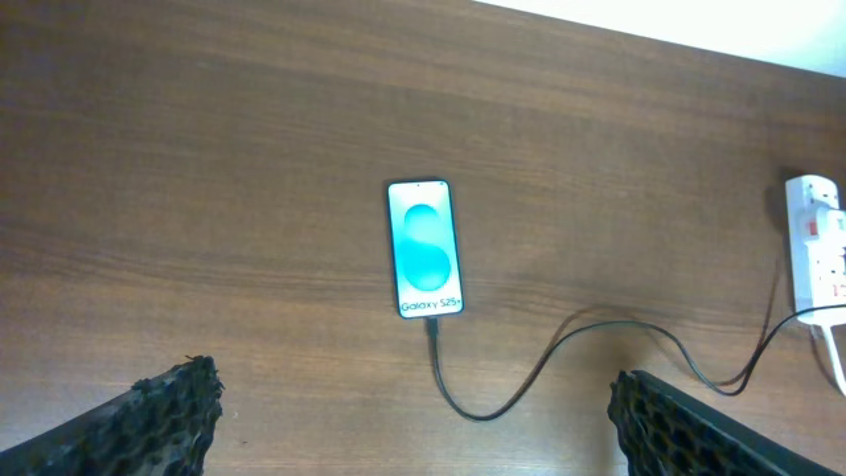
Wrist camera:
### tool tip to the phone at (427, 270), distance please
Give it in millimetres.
Around 401 millimetres.

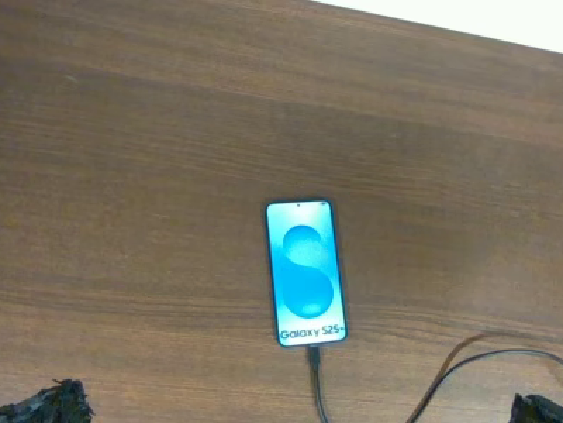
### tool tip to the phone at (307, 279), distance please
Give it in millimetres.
Around 405 millimetres.

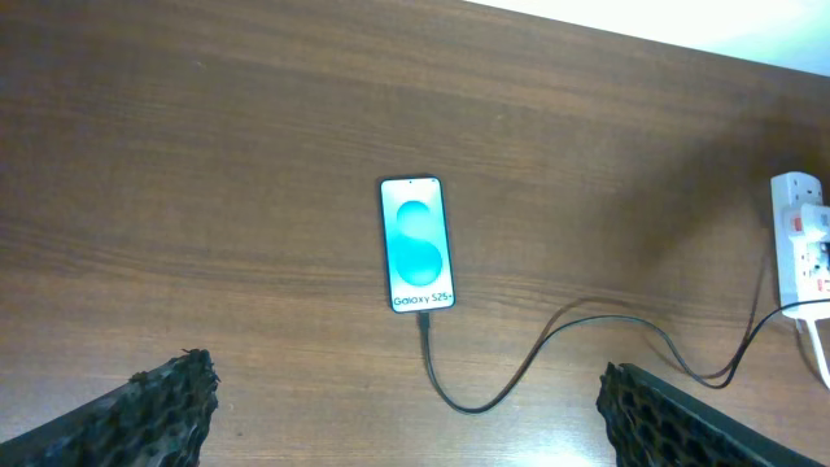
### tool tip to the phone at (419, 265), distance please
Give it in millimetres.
Around 401 millimetres.

